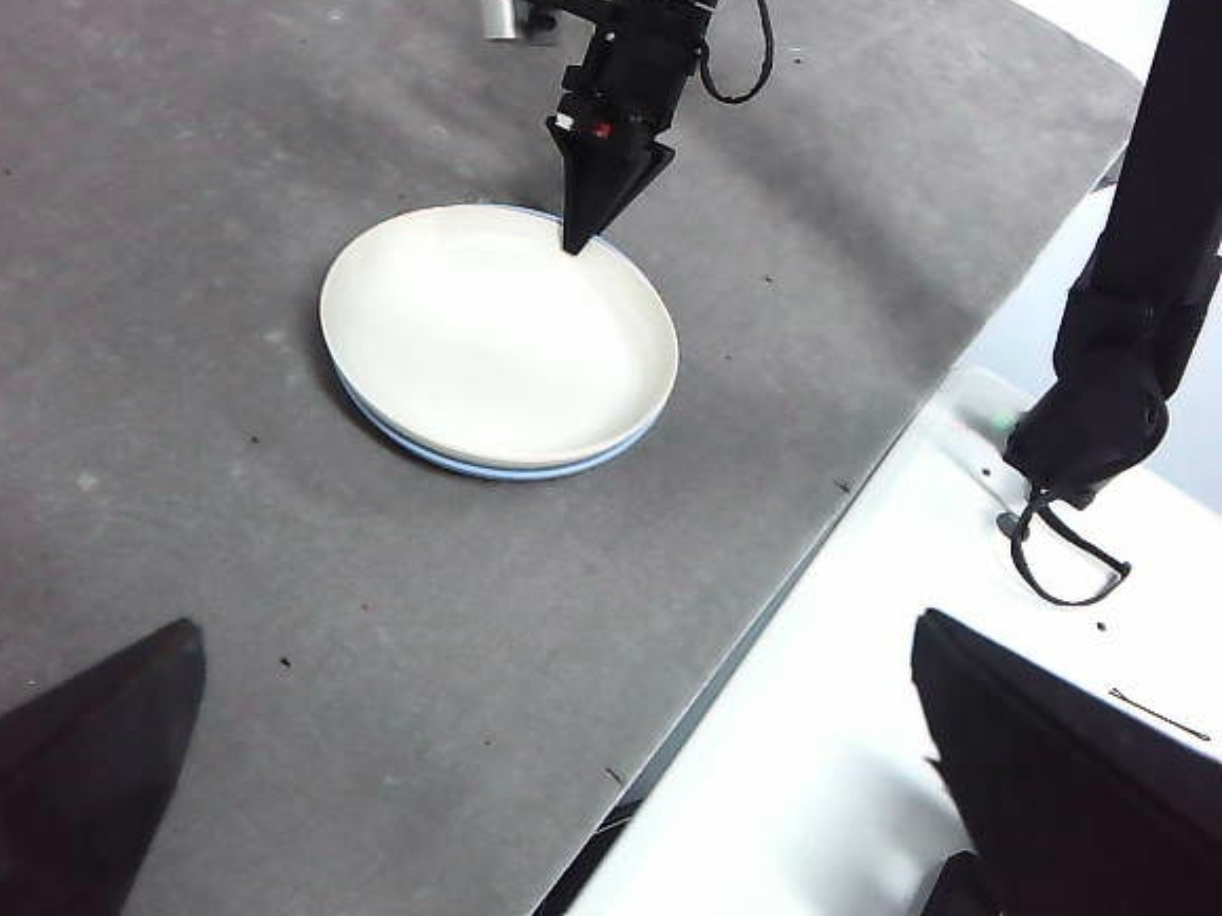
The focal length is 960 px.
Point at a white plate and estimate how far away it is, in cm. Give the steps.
Location: (511, 351)
Opposite edges: (326, 337), (676, 337)
Size in the image = 676 - 326 = 350 px
Physical size: about 20.1 cm
Distance from the camera = focal length * physical size / size in the image = 960 * 20.1 / 350 = 55.1 cm
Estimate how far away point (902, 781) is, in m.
0.466
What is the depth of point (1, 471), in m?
0.464
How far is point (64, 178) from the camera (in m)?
0.577
